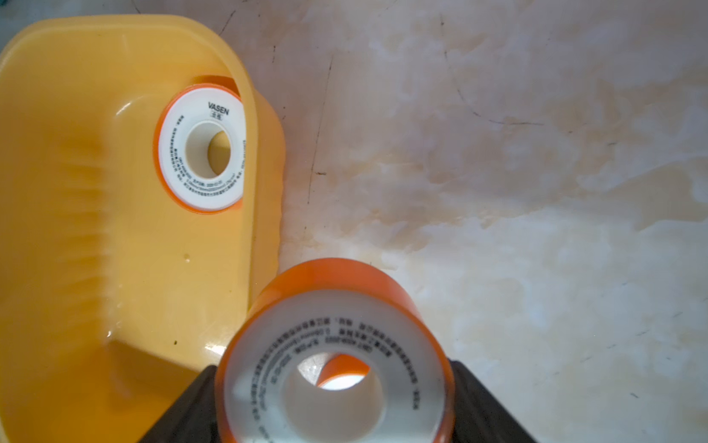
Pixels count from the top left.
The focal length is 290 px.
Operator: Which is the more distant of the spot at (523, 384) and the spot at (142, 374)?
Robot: The spot at (142, 374).
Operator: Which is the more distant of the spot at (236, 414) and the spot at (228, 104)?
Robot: The spot at (228, 104).
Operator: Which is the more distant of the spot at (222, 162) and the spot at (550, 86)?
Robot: The spot at (222, 162).
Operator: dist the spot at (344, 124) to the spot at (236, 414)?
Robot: 150 millimeters.
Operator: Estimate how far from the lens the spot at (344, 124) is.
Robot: 179 millimeters.
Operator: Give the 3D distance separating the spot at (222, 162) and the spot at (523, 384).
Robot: 226 millimeters.
